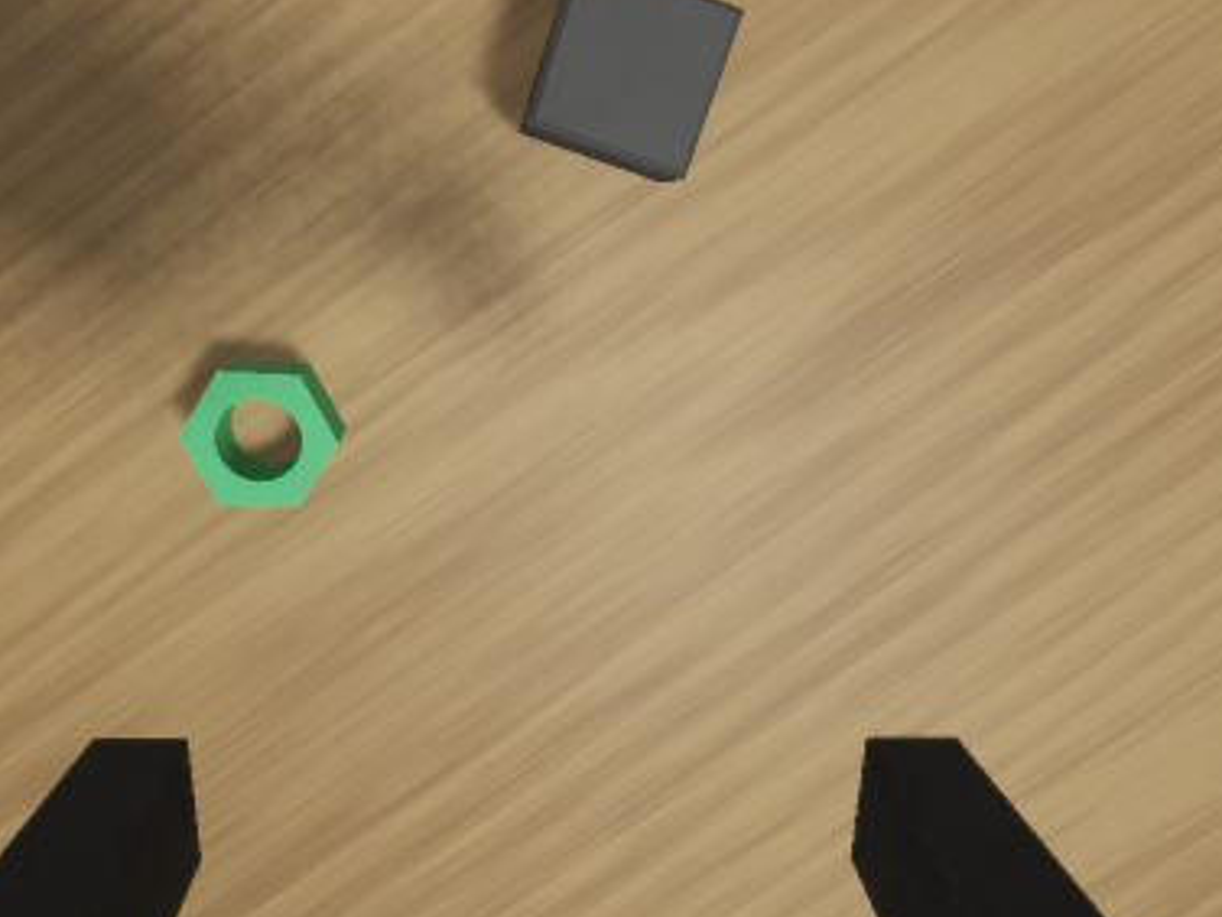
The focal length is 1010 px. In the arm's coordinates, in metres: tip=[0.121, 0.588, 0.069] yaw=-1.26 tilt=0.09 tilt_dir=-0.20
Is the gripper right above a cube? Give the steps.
Cube: pixel (628, 69)
Going straight down, the gripper lands at: (499, 463)
Offset right in the picture ≈ 0.020 m
Offset up in the picture ≈ 0.075 m
Picture right, in the arm's axes = (cos(yaw), sin(yaw)) = (cos(-1.26), sin(-1.26)) = (0.306, -0.952)
Picture up, in the arm's axes = (-sin(yaw), cos(yaw)) = (0.952, 0.306)
Move = offset right · picture right + offset up · picture up = 0.020 · (0.306, -0.952) + 0.075 · (0.952, 0.306) = (0.078, 0.004) m
Goal = tip + move = (0.121, 0.588) + (0.078, 0.004) = (0.199, 0.592) m
Length of the move = √(0.078² + 0.004²) = 0.078 m
Lined up (within 0.02 m)? 0.078 ≥ 0.02, so no
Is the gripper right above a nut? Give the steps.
Nut: pixel (235, 463)
Going straight down, the gripper lands at: (499, 463)
Offset right in the picture ≈ -0.052 m
Offset up in the picture ≈ 0.003 m
Picture right, in the arm's axes = (cos(yaw), sin(yaw)) = (cos(-1.26), sin(-1.26)) = (0.306, -0.952)
Picture up, in the arm's axes = (-sin(yaw), cos(yaw)) = (0.952, 0.306)
Move = offset right · picture right + offset up · picture up = -0.052 · (0.306, -0.952) + 0.003 · (0.952, 0.306) = (-0.013, 0.050) m
Goal = tip + move = (0.121, 0.588) + (-0.013, 0.050) = (0.108, 0.638) m
Length of the move = √((-0.013)² + 0.050²) = 0.052 m
Lined up (within 0.02 m)? 0.052 ≥ 0.02, so no
